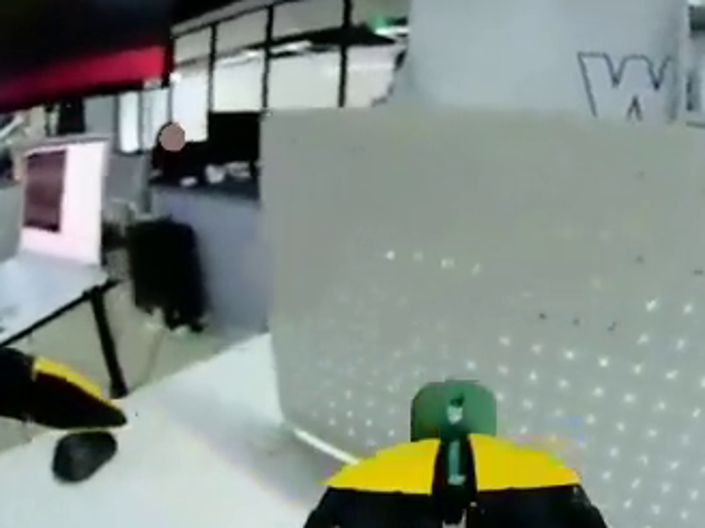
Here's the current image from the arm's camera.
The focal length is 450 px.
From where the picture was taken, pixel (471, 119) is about 0.299 meters away.
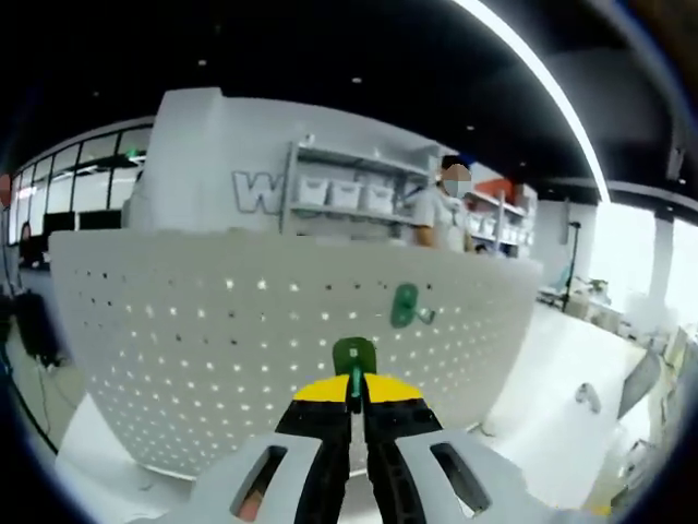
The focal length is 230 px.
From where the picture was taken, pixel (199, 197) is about 1.982 meters away.
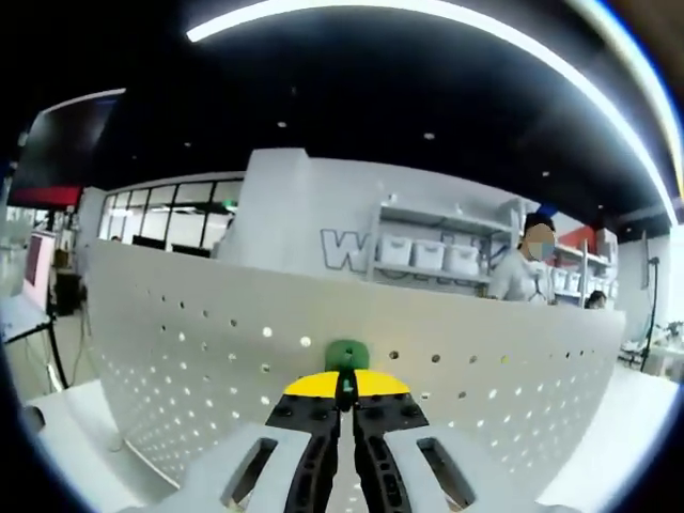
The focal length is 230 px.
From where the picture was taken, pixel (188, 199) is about 3.321 meters away.
